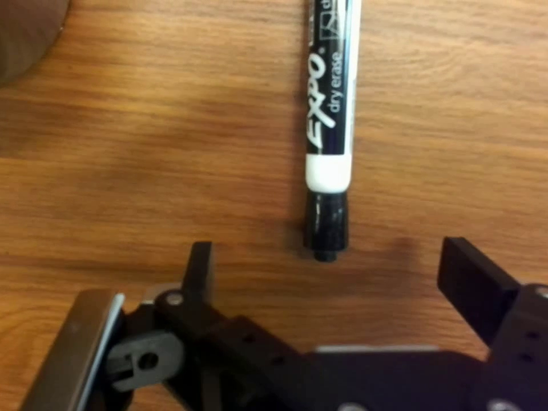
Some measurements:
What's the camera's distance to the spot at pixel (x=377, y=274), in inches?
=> 7.4 inches.
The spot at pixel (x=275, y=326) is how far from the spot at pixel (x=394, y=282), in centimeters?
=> 5.7 centimeters
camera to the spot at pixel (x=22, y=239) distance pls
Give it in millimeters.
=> Somewhere near 179 millimeters.
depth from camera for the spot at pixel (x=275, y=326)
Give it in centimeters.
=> It's roughly 19.2 centimeters from the lens.
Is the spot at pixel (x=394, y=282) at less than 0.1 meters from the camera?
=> No
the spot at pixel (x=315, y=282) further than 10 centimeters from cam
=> Yes
